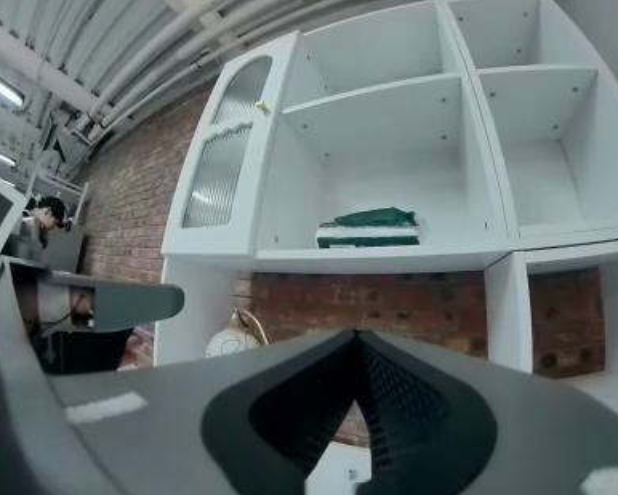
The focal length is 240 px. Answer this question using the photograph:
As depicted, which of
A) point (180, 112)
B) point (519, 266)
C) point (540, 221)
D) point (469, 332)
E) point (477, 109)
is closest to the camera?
point (519, 266)

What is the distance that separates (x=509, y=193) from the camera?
242 mm

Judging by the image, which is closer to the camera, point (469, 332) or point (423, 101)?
point (423, 101)

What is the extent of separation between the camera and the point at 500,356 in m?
0.301

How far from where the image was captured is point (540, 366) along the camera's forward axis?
1.188ft

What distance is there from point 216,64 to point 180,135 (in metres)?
0.509

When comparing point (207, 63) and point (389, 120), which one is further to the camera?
point (207, 63)

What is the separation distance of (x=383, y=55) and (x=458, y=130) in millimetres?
341

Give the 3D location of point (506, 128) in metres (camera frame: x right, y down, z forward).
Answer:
(0.430, -0.256, 0.378)

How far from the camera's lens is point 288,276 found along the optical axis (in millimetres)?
735

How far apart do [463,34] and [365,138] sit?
407 mm

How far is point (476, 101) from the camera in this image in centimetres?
28.1

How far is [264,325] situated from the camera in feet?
2.444

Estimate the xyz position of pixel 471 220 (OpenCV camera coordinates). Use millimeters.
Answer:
(328, -49, 417)

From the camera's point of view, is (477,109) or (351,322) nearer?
(477,109)

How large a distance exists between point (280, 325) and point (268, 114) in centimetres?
56.4

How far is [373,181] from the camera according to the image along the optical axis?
591 mm

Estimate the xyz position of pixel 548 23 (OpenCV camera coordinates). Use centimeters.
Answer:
(53.5, -51.6, 23.5)

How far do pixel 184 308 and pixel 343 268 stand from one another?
40.6 centimetres

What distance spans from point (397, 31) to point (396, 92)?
11.74 inches

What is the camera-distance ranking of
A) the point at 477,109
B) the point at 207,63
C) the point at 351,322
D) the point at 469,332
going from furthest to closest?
the point at 207,63, the point at 351,322, the point at 469,332, the point at 477,109

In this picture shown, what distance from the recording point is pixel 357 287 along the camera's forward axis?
623mm

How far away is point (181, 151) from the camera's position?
1.281 m
